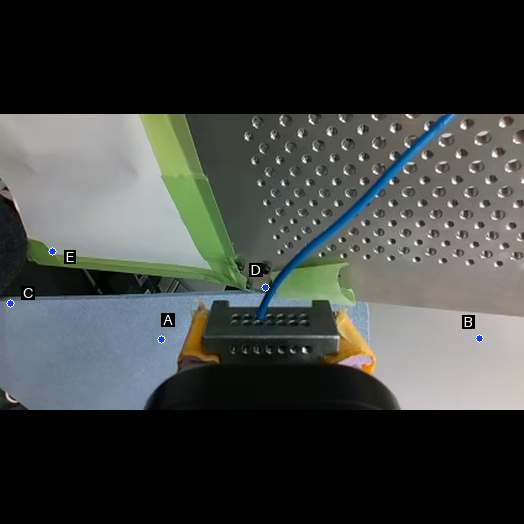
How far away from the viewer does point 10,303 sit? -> The camera is 48.4 cm from point 10,303.
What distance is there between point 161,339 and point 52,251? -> It's about 18.7 cm.
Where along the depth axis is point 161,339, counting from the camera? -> 49.1 cm, roughly.
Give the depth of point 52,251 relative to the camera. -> 49.8 cm from the camera.
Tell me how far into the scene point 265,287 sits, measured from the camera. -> It's about 40.9 cm away.
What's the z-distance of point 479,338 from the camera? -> I'd estimate 45.2 cm.
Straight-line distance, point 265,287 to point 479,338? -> About 26.9 cm, straight-line.
